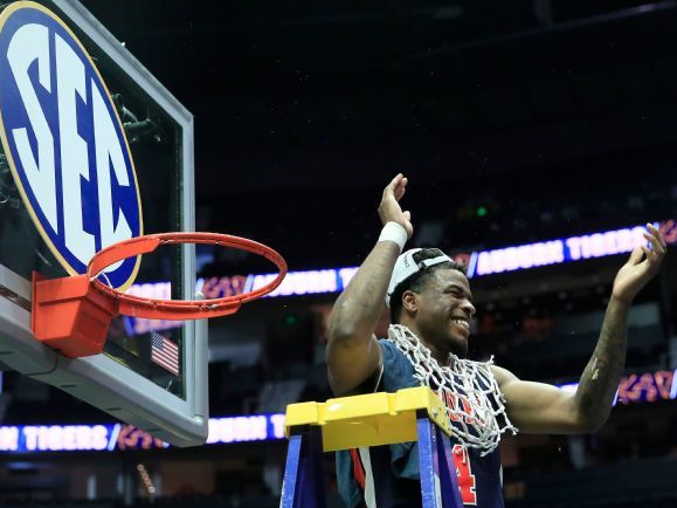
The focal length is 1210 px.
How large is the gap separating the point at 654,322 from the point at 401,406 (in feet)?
77.1

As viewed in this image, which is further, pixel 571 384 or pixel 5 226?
pixel 571 384

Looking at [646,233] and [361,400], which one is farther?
[646,233]

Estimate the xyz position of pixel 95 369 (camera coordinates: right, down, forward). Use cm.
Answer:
(-94, 44, 463)

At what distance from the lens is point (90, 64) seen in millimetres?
5126

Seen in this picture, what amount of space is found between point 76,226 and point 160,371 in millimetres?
901

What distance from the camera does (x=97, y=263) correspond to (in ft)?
14.4

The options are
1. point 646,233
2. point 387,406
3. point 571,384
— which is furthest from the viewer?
point 571,384

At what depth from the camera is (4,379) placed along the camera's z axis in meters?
25.7

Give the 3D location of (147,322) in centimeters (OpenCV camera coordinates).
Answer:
(-84, 30, 530)

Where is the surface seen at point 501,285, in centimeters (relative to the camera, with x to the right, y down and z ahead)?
(360, 69, 2674)

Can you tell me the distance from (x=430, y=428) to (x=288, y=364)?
23896 millimetres

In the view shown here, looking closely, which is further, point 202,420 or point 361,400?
point 202,420

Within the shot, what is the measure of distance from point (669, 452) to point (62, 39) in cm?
2159

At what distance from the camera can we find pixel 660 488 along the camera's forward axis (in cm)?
2151

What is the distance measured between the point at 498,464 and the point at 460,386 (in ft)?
0.98

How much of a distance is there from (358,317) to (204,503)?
20.4 metres

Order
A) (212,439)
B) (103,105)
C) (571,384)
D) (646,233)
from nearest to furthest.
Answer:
1. (646,233)
2. (103,105)
3. (571,384)
4. (212,439)

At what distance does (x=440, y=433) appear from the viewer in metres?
3.35

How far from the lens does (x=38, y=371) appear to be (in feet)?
14.2

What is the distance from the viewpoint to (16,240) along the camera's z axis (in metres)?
4.38

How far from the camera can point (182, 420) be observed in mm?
5304

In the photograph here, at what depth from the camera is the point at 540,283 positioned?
2739 centimetres
